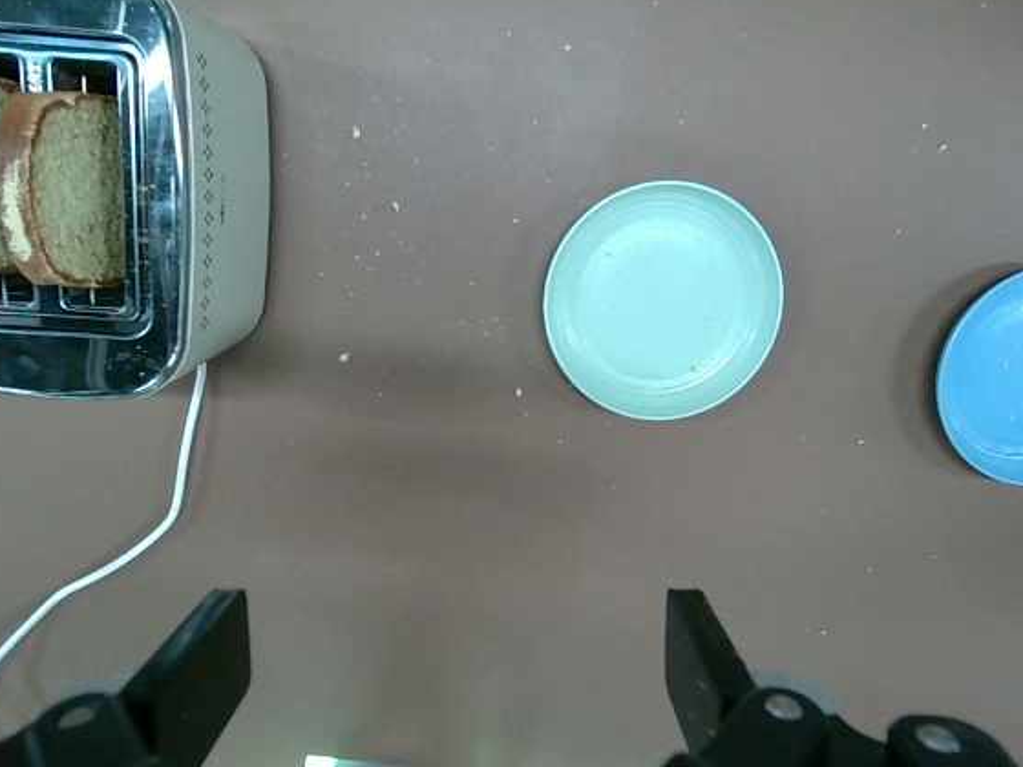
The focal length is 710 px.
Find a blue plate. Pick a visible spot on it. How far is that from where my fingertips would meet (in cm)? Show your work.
Where the fingertips would meet: pixel (460, 604), depth ~ 16.4 cm
Blue plate: pixel (1020, 373), depth ~ 61.5 cm
Ahead = object depth - fingertip depth = 61.5 - 16.4 = 45.1 cm
Right of the fingertips ~ 46.3 cm
Down from the fingertips ~ -3.0 cm
Total distance = sqrt(ahead**2 + right**2 + down**2) = sqrt(45.1**2 + 46.3**2 + (-3.0)**2) = 64.7 cm
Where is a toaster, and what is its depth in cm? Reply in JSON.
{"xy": [227, 165], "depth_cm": 45.7}
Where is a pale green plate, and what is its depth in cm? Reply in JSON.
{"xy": [664, 302], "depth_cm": 59.6}
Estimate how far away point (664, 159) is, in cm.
57.9
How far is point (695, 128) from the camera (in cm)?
57.5
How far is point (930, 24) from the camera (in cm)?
56.5
